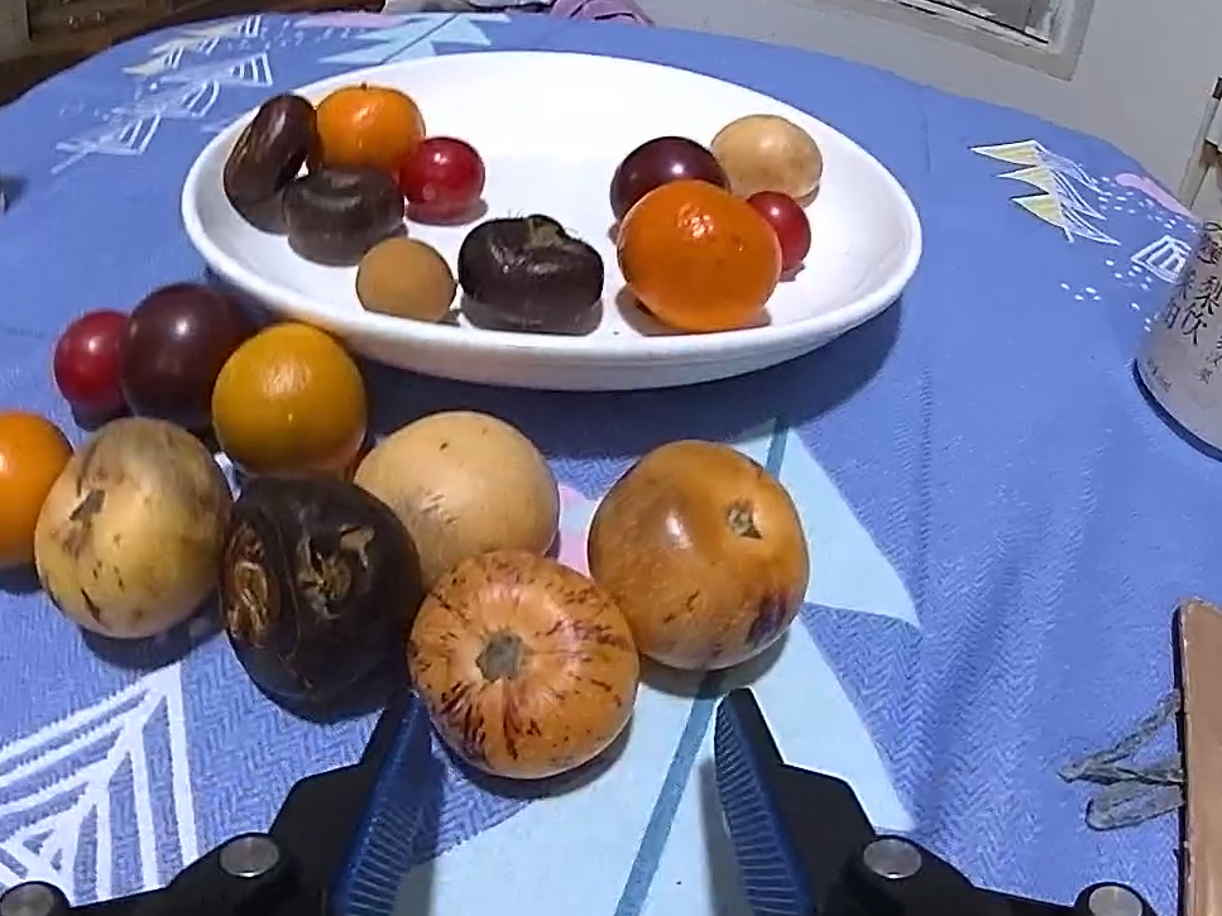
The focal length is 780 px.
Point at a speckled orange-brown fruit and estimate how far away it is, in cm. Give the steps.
Location: (525, 668)
Endpoints: (414, 626), (630, 707)
Size in pixels = sqrt((630 - 414)^2 + (707 - 626)^2) = 231 px
Physical size: about 3.9 cm
Depth = focal length * physical size / size in pixels = 780 * 3.9 / 231 = 13.2 cm
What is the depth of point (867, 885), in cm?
7.2
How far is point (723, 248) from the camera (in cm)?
19.4
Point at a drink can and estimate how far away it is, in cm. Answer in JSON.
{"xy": [1220, 384], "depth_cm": 20.7}
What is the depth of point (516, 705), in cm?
12.2
